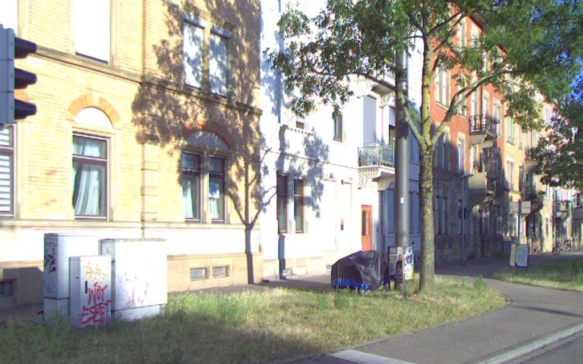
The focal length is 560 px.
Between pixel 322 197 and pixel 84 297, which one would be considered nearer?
pixel 84 297

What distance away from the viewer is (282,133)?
19.0m

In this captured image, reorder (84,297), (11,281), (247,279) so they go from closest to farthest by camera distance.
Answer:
(84,297) < (11,281) < (247,279)

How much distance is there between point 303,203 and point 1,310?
39.1ft

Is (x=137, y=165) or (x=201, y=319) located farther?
(x=137, y=165)

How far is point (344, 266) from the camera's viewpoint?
45.4 ft

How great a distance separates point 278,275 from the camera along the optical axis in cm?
1831

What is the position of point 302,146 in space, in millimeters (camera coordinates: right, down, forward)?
(325, -1190, 19913)

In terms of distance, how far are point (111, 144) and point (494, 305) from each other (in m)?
9.08

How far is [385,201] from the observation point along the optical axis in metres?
25.3

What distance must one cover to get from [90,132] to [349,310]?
702 cm

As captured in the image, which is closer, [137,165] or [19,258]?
[19,258]

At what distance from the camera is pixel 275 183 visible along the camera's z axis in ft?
60.7

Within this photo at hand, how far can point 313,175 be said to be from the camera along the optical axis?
20.6 meters

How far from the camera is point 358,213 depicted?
76.6 feet

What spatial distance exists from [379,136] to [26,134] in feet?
55.2

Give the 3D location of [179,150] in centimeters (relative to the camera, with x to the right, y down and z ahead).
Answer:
(-295, -80, 1468)

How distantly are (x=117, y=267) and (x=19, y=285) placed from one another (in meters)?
3.30

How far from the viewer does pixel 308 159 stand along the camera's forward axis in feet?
66.1

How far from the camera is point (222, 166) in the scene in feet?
54.2

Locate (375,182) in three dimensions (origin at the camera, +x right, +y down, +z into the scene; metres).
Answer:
(3.60, 0.04, 24.93)

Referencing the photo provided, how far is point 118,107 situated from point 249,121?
4.89 metres

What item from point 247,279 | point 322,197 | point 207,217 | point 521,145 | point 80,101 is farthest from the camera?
point 521,145
